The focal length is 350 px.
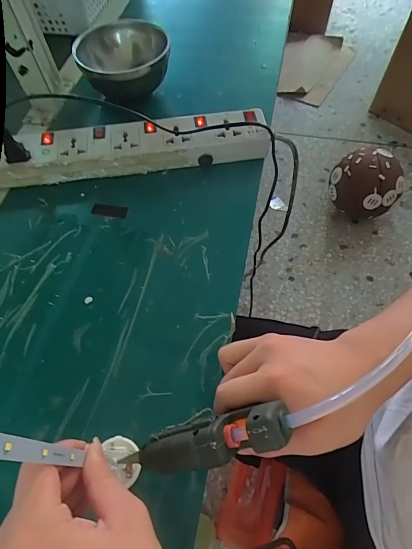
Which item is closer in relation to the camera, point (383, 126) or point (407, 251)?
point (407, 251)

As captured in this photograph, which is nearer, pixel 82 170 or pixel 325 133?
pixel 82 170

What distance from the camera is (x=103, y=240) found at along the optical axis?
399mm

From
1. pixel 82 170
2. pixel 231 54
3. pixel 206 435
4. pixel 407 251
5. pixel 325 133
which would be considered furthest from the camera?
pixel 325 133

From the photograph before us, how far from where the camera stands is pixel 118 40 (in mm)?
503

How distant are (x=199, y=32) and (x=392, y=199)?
0.892 meters

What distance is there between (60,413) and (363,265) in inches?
45.84

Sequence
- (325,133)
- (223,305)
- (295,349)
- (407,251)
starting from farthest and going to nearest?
(325,133)
(407,251)
(223,305)
(295,349)

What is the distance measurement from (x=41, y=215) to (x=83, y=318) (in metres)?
0.150

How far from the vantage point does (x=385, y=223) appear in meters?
1.336

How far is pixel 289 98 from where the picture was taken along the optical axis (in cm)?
172.3

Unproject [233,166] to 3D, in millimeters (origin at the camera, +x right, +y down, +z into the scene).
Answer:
(35, -139, 454)

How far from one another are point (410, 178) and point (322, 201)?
410 millimetres

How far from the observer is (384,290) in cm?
119.1

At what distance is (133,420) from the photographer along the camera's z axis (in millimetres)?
304

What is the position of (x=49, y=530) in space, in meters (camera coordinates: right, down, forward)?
(-0.072, 0.118, 0.163)

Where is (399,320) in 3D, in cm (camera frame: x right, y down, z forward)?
(15.7, 3.7, 28.8)

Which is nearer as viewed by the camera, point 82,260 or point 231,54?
point 82,260

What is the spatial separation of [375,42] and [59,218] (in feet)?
8.091

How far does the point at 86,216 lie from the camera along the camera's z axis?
0.418 metres

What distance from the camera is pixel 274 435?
0.203 metres

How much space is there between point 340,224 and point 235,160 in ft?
3.356

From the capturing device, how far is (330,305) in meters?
1.165
